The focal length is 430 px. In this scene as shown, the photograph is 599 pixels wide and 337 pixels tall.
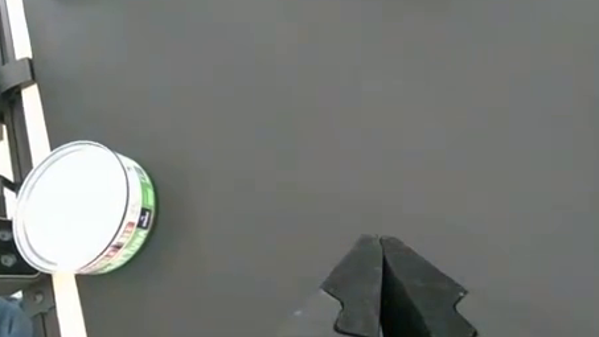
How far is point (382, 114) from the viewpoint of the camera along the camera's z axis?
0.268 m

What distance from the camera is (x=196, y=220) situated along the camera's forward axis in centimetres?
29.1

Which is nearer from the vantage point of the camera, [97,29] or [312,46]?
[312,46]

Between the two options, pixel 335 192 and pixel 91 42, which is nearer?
pixel 335 192

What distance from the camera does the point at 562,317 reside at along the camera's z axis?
204 mm

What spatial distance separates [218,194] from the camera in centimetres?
29.0

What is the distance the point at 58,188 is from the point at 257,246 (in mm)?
135

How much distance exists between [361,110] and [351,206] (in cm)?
6.3

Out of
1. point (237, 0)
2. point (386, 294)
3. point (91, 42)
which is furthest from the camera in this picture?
point (91, 42)

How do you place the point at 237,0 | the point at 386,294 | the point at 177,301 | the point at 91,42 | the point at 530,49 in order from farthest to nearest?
1. the point at 91,42
2. the point at 237,0
3. the point at 177,301
4. the point at 530,49
5. the point at 386,294

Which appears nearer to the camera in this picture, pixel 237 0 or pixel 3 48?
pixel 237 0

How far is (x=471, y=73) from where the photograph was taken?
0.842 feet

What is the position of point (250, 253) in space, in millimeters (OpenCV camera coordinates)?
(-30, 53, 271)

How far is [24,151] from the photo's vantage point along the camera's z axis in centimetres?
36.1

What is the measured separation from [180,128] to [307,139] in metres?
0.097

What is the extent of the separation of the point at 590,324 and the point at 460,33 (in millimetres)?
183

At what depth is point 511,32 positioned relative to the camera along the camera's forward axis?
256 millimetres

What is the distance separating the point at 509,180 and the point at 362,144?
89 mm

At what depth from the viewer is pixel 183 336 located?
0.887 ft

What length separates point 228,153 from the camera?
297mm

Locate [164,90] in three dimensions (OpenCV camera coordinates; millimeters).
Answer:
(-99, -58, 331)

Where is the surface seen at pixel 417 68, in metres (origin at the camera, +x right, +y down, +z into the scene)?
(0.076, -0.064, 0.270)

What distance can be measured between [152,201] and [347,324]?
25.9 centimetres
